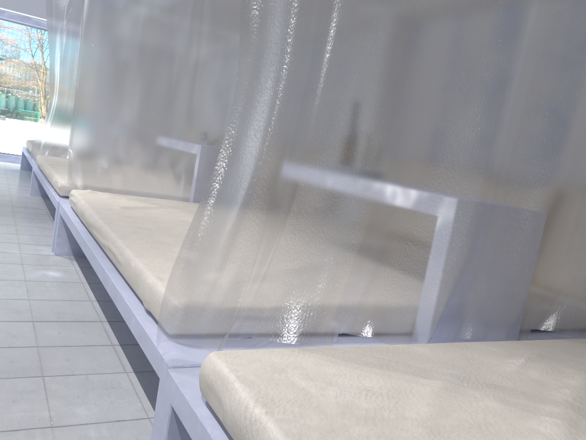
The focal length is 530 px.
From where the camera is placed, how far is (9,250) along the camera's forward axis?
295 centimetres

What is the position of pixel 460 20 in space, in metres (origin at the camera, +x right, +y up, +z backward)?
(0.42, 0.50, -1.34)

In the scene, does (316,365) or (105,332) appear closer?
(316,365)

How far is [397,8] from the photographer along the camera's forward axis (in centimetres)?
123

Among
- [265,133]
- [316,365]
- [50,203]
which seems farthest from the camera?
[50,203]

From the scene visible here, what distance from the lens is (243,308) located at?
47.4 inches

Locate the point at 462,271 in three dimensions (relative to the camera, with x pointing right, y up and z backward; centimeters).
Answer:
(47, -14, -147)

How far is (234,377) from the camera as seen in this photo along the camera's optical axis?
916 millimetres

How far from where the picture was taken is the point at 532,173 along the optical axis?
1616mm

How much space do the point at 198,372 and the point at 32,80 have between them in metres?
9.08

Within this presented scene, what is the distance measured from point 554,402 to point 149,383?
1.18 meters

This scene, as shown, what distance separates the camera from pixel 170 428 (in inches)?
43.2

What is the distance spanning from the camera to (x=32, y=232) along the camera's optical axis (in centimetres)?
348

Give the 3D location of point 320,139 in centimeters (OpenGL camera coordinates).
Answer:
(6, 19, -123)

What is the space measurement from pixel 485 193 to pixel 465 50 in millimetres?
376

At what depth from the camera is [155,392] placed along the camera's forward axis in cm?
164

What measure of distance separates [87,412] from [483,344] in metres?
1.07

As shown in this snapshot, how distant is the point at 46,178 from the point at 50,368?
264cm

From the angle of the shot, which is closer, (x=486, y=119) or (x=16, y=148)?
(x=486, y=119)

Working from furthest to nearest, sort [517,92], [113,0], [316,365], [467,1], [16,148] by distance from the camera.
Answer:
[16,148] > [113,0] > [517,92] > [467,1] > [316,365]

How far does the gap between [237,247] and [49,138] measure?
14.5 ft

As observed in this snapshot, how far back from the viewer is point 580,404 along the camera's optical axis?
1.03 metres

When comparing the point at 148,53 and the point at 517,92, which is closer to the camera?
the point at 517,92
